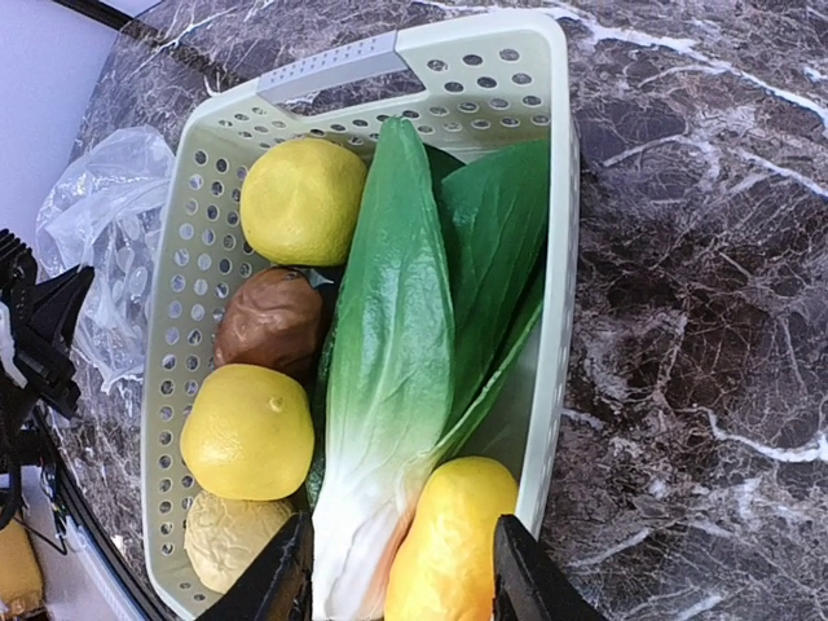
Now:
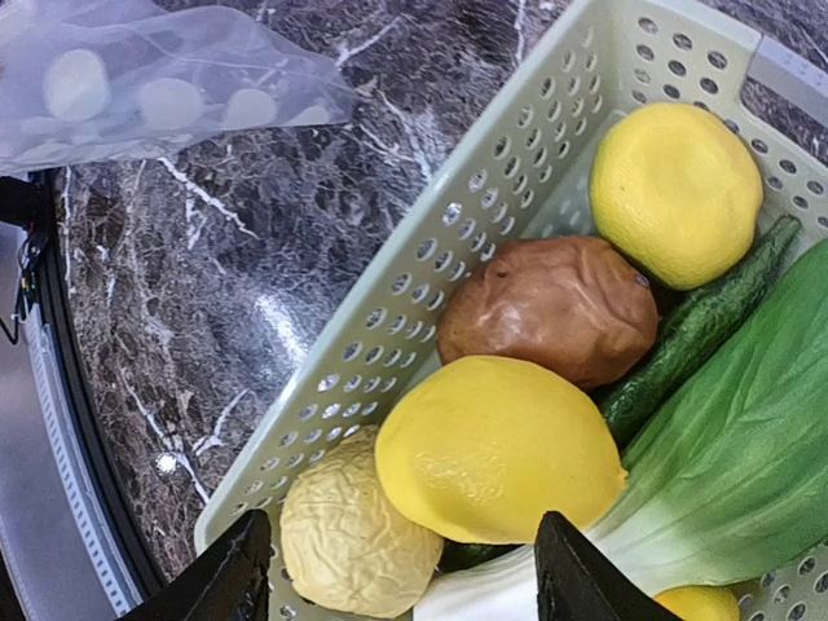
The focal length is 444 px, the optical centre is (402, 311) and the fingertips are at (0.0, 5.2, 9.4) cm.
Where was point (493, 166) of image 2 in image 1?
[184, 270]
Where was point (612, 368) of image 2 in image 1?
[295, 340]
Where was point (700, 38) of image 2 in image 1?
[241, 108]
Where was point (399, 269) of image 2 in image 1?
[161, 355]
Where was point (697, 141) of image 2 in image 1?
[276, 168]
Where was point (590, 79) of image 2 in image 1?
[235, 173]
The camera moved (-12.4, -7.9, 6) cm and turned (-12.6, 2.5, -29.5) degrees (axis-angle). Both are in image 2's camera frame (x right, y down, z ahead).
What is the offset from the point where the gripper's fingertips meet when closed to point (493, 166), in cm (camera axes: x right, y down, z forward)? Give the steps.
Same point in image 1: (184, 270)
Lens distortion: too large to triangulate
Depth by eye: about 14.6 cm
Right of the camera: about 3.2 cm
Down from the camera: about -5.0 cm
Offset = (right, down, depth) - fingertips = (3.2, -5.0, 14.6) - (0.0, 5.2, 9.4) = (3.2, -10.2, 5.2) cm
Between the fingers? no
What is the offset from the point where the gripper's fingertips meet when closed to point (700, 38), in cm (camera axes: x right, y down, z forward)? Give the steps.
Same point in image 1: (241, 108)
Lens distortion: too large to triangulate
Depth by eye: about 11.1 cm
Right of the camera: about 10.5 cm
Down from the camera: about -9.6 cm
Offset = (right, down, depth) - fingertips = (10.5, -9.6, 11.1) - (0.0, 5.2, 9.4) = (10.5, -14.8, 1.7) cm
Between the fingers? no
